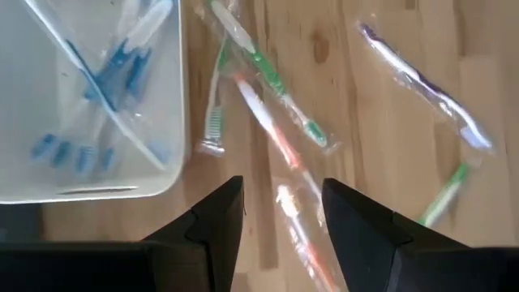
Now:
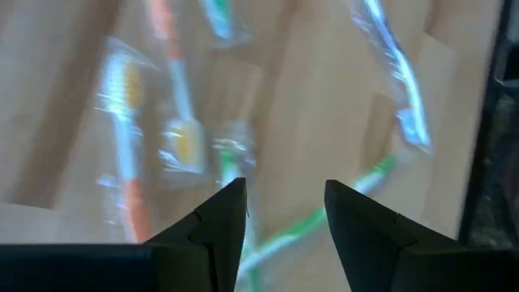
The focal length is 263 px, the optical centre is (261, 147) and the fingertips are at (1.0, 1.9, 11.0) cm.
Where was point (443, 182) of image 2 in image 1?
out of view
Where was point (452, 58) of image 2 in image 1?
[495, 66]
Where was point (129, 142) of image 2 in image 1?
[299, 224]
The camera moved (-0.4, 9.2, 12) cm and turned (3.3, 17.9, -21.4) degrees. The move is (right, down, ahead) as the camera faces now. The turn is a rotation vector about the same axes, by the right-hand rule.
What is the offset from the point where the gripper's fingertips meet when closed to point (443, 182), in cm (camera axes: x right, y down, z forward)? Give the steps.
Match in image 1: out of view, so can't triangulate
Depth by eye ≈ 24.0 cm
Right of the camera ≈ 16.9 cm
Down from the camera ≈ 3.2 cm
From the fingertips = (right, down, depth) - fingertips = (16.9, 3.2, 24.0) - (1.0, 1.9, 11.0) = (15.9, 1.3, 13.0) cm
Between the fingers? no
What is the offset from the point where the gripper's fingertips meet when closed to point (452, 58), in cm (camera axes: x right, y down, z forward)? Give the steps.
Match in image 1: (495, 66)
Lens distortion: small
Without the rotation = (495, 66) rotated by (-3.3, -17.9, 21.4) degrees = (384, 155)
Disparity in y = 155 - 58 = 97 px
Pixels from centre = 155 - 147 = 8 px
Depth = (focal length * move down - pixels from centre * move ahead) / disparity = (263 * 9.2 - 8 * 12) / 97 = (2419.6 - 96) / 97 = 2323.6 / 97 = 24.0 cm
Right of the camera ≈ 17.7 cm
Down from the camera ≈ -8.2 cm
From the fingertips = (right, down, depth) - fingertips = (17.7, -8.2, 24.0) - (1.0, 1.9, 11.0) = (16.7, -10.1, 13.0) cm
Between the fingers? no
